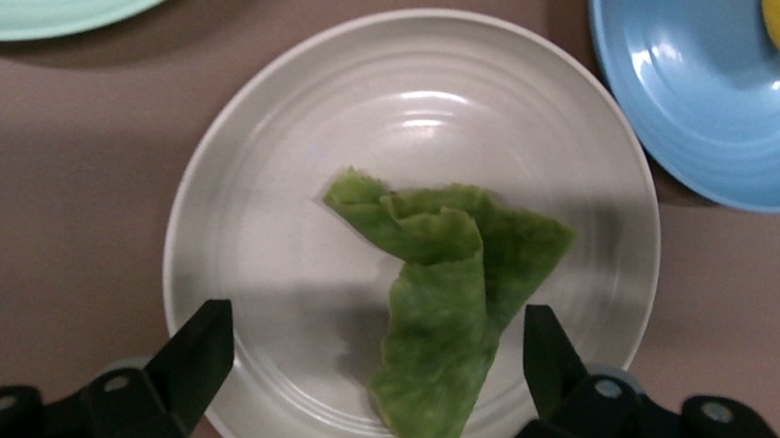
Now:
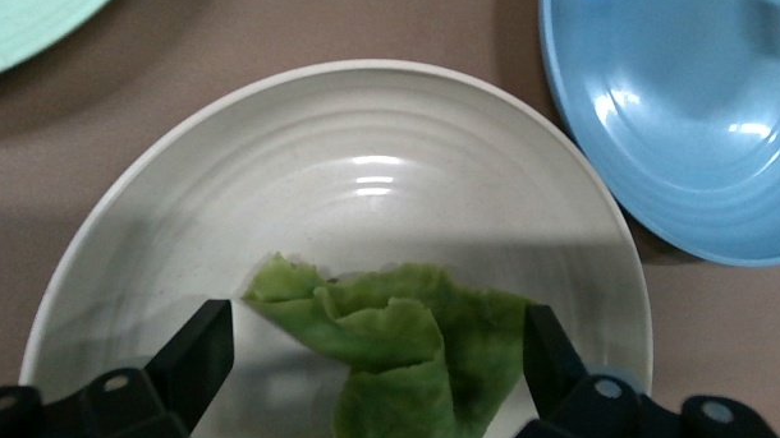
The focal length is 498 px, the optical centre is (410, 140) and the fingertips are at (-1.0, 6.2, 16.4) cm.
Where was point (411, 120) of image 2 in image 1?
[467, 63]
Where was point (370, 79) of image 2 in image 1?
[435, 26]
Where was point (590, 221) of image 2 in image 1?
[616, 162]
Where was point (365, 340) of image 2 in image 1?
[418, 240]
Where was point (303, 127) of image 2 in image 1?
[375, 63]
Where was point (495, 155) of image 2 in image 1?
[538, 98]
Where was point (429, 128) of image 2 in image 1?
[482, 71]
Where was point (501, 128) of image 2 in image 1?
[546, 75]
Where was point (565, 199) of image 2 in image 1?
[597, 141]
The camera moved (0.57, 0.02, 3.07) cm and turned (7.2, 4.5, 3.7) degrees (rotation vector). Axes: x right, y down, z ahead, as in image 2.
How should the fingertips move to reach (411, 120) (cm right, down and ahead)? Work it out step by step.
Match in image 1: (467, 63)
Lens distortion: small, but the shift is too small to rely on once the turn is undone
Depth by eye: about 17.8 cm
Right of the camera = (x - centre x) * depth / focal length = (411 - 410) * 17.8 / 498 = 0.0 cm
Down from the camera = (y - centre y) * depth / focal length = (120 - 140) * 17.8 / 498 = -0.7 cm
From the fingertips = (right, down, depth) - fingertips = (0.0, -0.7, 17.8) - (-1.0, 6.2, 16.4) = (1.0, -6.9, 1.4) cm
Between the fingers? no
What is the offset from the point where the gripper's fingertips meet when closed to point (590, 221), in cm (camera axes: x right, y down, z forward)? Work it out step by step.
Match in image 1: (616, 162)
Lens distortion: small, but the shift is too small to rely on once the turn is undone
Depth by eye: about 18.3 cm
Right of the camera = (x - centre x) * depth / focal length = (590 - 410) * 18.3 / 498 = 6.6 cm
Down from the camera = (y - centre y) * depth / focal length = (221 - 140) * 18.3 / 498 = 3.0 cm
From the fingertips = (right, down, depth) - fingertips = (6.6, 3.0, 18.3) - (-1.0, 6.2, 16.4) = (7.6, -3.2, 1.9) cm
Between the fingers? no
